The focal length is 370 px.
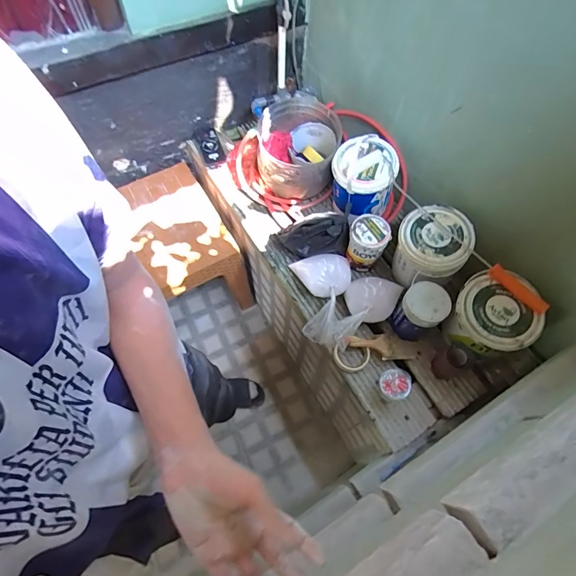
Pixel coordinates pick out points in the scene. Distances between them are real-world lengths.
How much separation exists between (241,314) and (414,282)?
862 millimetres

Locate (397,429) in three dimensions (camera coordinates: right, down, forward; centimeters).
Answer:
(27.6, 35.5, 92.4)

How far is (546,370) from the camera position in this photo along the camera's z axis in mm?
748

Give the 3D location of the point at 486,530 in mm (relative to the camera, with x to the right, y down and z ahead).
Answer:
(198, 242, 367)

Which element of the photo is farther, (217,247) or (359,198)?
(217,247)

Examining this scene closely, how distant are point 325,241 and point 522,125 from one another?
664 millimetres

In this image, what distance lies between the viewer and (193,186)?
4.320 feet

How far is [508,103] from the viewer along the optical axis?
1010mm

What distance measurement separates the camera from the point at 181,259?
121.8cm

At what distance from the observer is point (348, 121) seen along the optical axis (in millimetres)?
1220

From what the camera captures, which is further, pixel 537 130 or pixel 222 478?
pixel 537 130

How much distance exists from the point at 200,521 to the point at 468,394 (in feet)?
2.739

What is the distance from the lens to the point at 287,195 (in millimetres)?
1163

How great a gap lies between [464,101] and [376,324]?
0.680 meters

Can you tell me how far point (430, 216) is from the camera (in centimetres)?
94.8

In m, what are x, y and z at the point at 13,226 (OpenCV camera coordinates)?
(-0.183, -0.041, 0.245)

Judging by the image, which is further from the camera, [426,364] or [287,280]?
[287,280]

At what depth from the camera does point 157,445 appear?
0.360 m

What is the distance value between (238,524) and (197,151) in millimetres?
1174

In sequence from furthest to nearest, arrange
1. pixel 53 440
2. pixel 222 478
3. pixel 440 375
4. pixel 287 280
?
1. pixel 287 280
2. pixel 440 375
3. pixel 222 478
4. pixel 53 440

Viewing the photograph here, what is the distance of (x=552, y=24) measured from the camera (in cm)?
71.3

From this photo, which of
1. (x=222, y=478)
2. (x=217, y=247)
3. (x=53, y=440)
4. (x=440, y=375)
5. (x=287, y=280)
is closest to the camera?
(x=53, y=440)

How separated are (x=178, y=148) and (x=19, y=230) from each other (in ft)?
3.854
